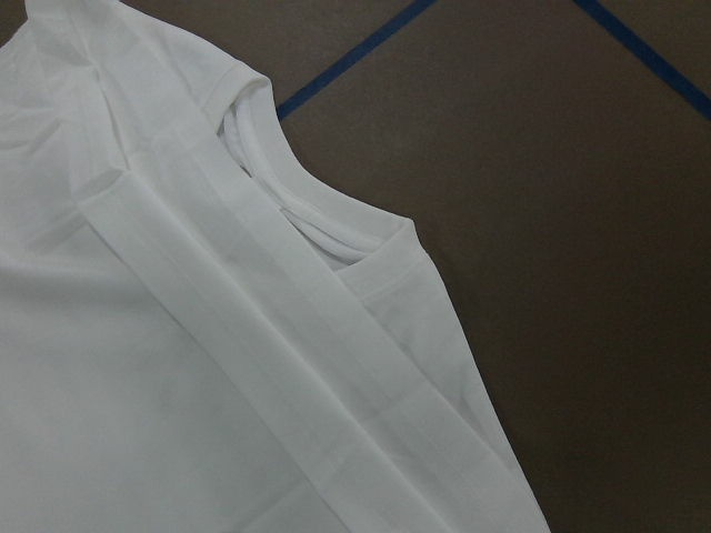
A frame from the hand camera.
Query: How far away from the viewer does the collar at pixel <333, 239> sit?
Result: 0.301 meters
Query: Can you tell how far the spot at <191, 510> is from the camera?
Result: 0.279 meters
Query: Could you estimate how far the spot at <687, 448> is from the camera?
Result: 0.244 meters
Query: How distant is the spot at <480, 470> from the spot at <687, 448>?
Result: 0.098 meters
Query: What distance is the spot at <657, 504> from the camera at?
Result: 0.240 meters
